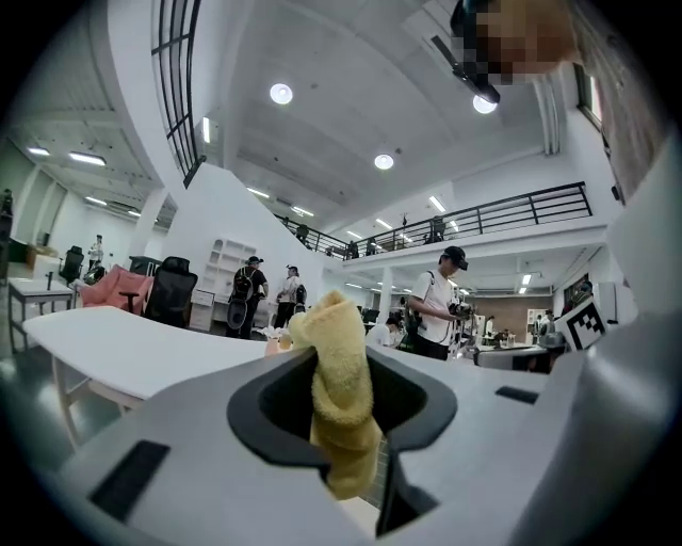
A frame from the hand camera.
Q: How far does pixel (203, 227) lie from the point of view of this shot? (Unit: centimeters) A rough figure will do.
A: Estimated at 273 centimeters.
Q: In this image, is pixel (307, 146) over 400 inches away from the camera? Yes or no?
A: no
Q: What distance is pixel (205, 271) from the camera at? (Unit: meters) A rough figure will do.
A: 2.74 meters from the camera.
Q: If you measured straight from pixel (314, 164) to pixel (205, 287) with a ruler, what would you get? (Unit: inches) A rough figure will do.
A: Just about 225 inches.
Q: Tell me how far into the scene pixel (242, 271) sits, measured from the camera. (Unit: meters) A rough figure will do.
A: The depth is 2.44 meters.
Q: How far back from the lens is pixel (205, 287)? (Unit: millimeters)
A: About 2716 millimeters.
